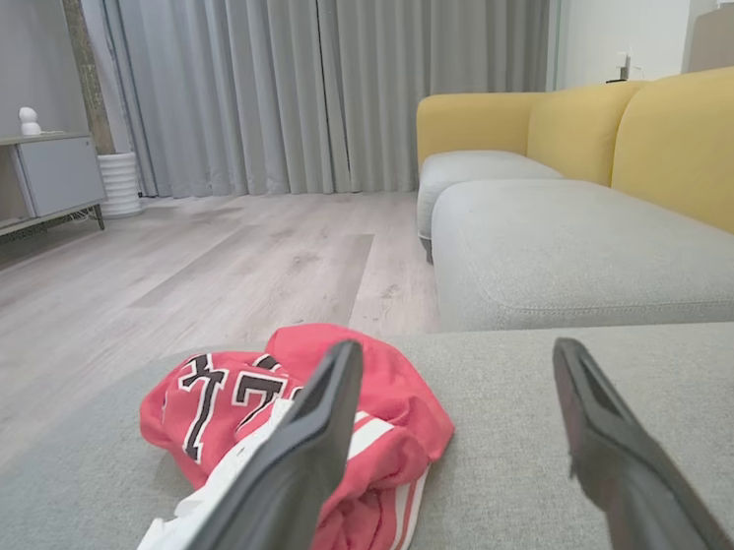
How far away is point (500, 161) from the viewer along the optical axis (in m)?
2.127

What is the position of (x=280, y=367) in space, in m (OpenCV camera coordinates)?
(-0.052, 0.057, 0.302)

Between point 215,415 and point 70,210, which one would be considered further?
point 70,210

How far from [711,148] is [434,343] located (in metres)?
0.971

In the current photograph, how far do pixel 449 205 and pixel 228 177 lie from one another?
2.892 meters

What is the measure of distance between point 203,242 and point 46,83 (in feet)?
4.736

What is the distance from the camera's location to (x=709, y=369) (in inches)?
12.78

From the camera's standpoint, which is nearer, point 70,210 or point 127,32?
point 70,210

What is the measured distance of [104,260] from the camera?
2.296 m

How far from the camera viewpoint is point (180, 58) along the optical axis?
11.970ft

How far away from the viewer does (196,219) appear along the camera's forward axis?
3.069m

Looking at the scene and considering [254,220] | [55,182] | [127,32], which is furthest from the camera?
[127,32]

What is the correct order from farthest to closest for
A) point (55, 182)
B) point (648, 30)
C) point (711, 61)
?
point (55, 182), point (648, 30), point (711, 61)

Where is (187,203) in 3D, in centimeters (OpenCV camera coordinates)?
(-121.6, -48.7, 364.8)

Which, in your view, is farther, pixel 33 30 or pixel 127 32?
pixel 127 32

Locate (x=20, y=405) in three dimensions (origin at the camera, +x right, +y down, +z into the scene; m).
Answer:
(-0.757, 0.292, 1.159)

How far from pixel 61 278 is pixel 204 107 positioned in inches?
80.34

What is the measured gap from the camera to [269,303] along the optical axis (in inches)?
64.36

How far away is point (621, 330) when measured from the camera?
0.412 metres

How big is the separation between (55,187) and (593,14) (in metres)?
2.804

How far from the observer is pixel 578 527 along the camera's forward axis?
208 mm

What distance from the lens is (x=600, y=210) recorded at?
989 mm

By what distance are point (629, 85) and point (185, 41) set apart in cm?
306.4
